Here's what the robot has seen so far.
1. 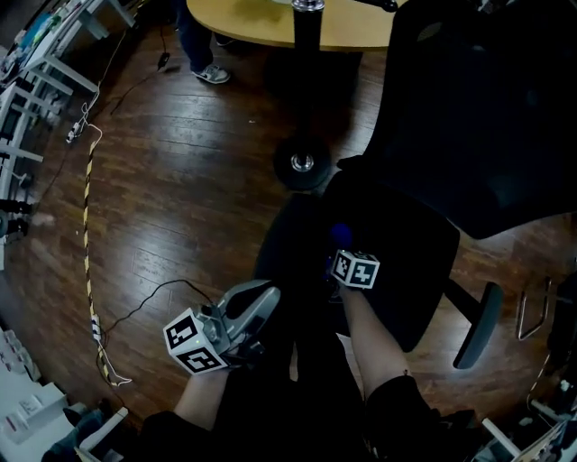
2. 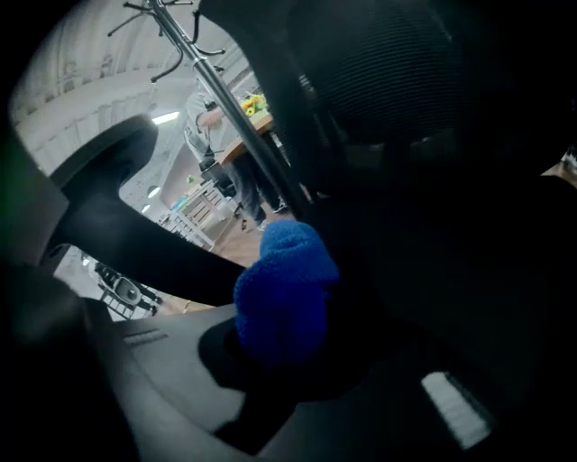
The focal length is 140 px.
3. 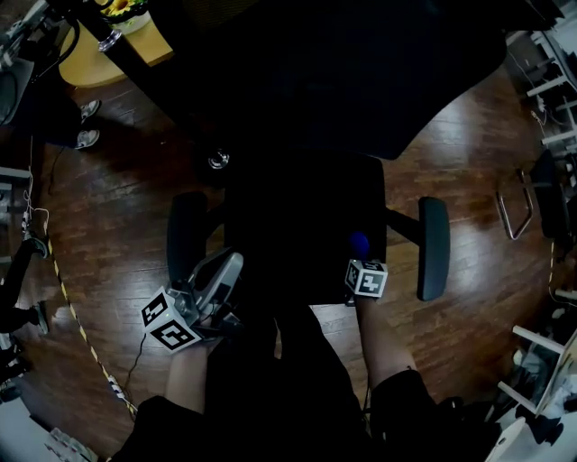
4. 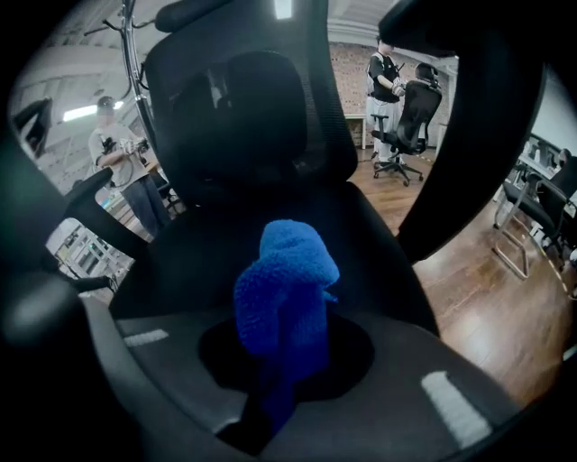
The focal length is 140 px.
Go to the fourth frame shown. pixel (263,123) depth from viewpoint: 8.2 inches
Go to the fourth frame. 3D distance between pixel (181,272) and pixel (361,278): 9.9 inches
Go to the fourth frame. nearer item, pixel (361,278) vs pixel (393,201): Pixel (361,278)
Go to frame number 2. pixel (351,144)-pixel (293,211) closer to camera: Pixel (351,144)
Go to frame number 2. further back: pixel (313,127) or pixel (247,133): Pixel (247,133)
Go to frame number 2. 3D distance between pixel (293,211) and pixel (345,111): 14.2 inches
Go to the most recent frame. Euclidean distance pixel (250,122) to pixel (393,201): 50.4 inches
